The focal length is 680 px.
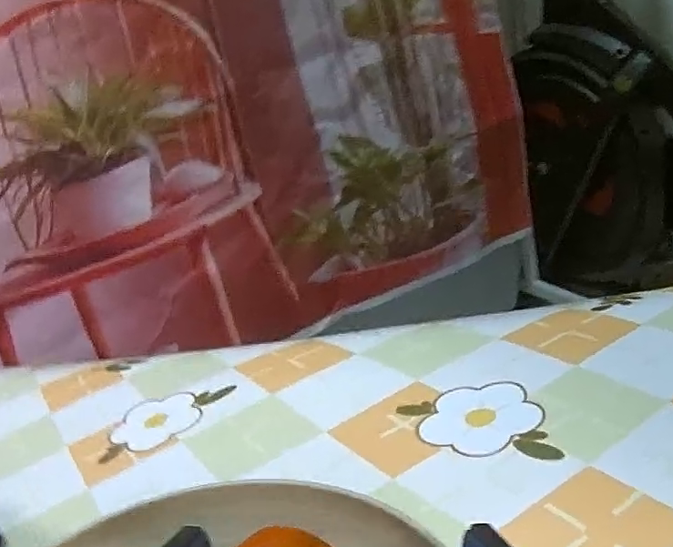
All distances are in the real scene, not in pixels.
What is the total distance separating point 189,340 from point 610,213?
0.774m

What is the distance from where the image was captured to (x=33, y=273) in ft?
2.822

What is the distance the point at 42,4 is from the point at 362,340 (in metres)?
0.683

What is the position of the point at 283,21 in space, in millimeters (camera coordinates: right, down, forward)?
(-76, -373, 952)

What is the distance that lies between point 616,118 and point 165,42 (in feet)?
2.365

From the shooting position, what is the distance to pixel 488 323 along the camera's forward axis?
0.378 meters

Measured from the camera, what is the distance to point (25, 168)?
82.5 cm

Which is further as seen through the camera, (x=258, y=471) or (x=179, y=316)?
(x=179, y=316)

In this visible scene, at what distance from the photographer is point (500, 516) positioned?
0.234 meters

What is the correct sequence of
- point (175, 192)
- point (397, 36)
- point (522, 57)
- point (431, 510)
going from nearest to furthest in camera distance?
1. point (431, 510)
2. point (175, 192)
3. point (397, 36)
4. point (522, 57)

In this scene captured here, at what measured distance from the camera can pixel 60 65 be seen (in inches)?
32.12

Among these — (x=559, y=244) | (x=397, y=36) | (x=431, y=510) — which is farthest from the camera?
(x=559, y=244)

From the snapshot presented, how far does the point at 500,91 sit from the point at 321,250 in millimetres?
430

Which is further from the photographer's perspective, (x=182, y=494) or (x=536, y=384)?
(x=536, y=384)

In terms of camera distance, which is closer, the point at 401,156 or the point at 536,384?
the point at 536,384

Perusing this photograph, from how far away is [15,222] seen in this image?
0.832 meters

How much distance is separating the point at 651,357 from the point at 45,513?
0.310 metres

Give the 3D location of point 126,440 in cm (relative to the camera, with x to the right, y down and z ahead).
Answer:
(-11.6, 9.0, 35.3)

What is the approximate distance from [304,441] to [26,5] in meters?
0.743

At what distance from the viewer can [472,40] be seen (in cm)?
109.9

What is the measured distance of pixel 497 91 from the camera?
1.143m

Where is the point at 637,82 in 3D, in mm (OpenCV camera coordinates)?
(483, -326, 1007)

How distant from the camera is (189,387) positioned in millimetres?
393
